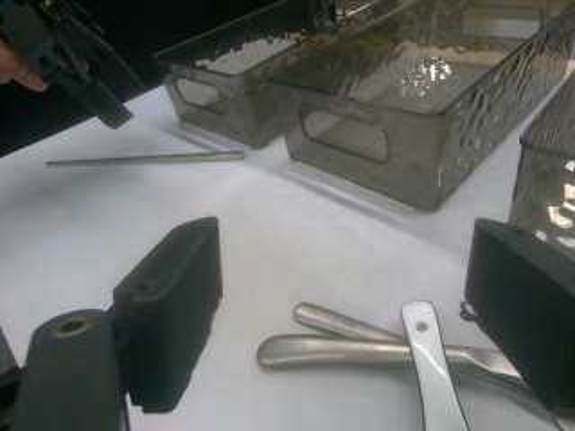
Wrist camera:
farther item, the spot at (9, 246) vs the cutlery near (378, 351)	The spot at (9, 246)
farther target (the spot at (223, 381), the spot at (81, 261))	The spot at (81, 261)
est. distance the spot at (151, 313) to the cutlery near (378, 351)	14.9 cm
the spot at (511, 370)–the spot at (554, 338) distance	11.7 cm
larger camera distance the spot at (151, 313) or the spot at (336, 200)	The spot at (336, 200)
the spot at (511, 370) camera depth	16.8 cm
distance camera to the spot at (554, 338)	7.2 cm
